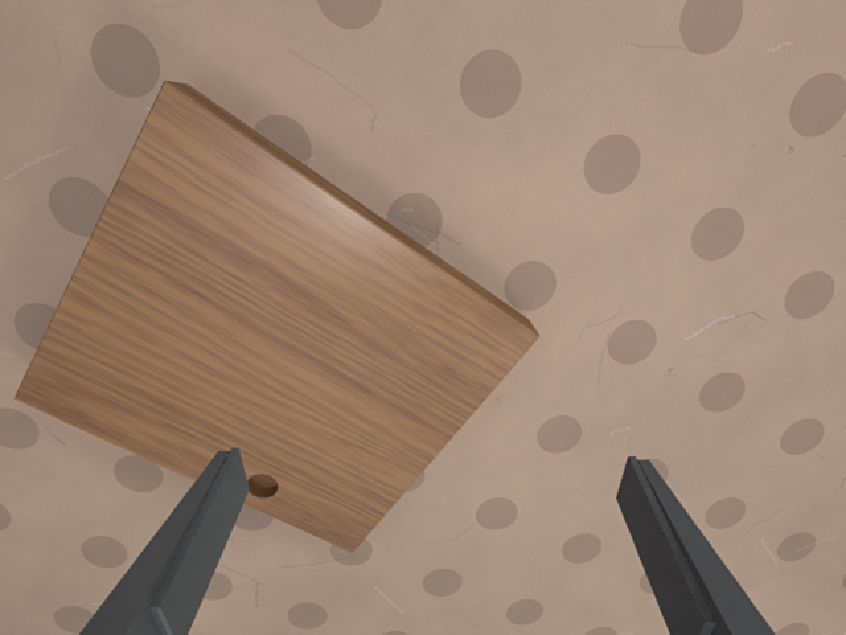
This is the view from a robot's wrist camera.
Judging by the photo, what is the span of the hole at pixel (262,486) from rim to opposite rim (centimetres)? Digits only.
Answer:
1.0
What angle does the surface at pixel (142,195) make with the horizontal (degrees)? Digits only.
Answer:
0
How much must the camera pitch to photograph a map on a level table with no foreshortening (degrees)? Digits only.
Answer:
23
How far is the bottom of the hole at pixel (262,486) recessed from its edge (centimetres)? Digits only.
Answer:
0.5
